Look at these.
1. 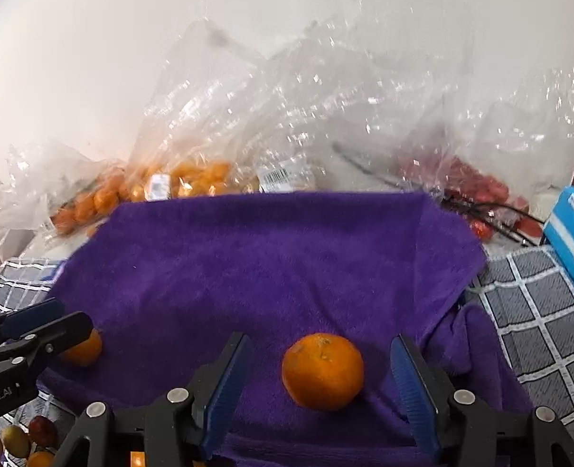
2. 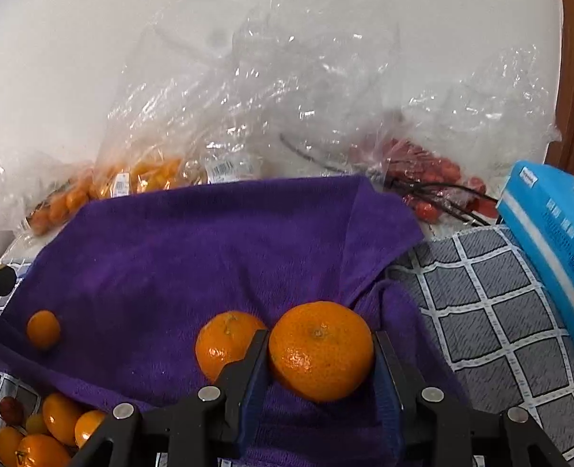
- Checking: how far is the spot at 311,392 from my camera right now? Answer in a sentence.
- In camera coordinates, the spot at 311,392 has a depth of 3.6 inches.
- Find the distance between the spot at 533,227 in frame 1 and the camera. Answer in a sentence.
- From where the picture was taken, the spot at 533,227 in frame 1 is about 8.6 inches away.
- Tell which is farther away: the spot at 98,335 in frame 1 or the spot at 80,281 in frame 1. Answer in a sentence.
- Of the spot at 98,335 in frame 1 and the spot at 80,281 in frame 1, the more remote from the camera is the spot at 80,281 in frame 1.
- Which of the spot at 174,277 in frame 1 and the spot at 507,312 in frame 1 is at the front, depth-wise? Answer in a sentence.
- The nearer to the camera, of the spot at 174,277 in frame 1 and the spot at 507,312 in frame 1, is the spot at 507,312 in frame 1.
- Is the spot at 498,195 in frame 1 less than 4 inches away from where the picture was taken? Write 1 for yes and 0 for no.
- 0
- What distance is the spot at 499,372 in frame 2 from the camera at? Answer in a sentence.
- Relative to the camera, the spot at 499,372 in frame 2 sits at a depth of 4.6 inches.
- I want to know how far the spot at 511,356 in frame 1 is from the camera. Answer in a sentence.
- The distance between the lens and the spot at 511,356 in frame 1 is 5.3 inches.
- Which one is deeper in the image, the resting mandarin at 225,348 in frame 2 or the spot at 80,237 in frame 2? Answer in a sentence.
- When the spot at 80,237 in frame 2 and the resting mandarin at 225,348 in frame 2 are compared by camera distance, the farther is the spot at 80,237 in frame 2.
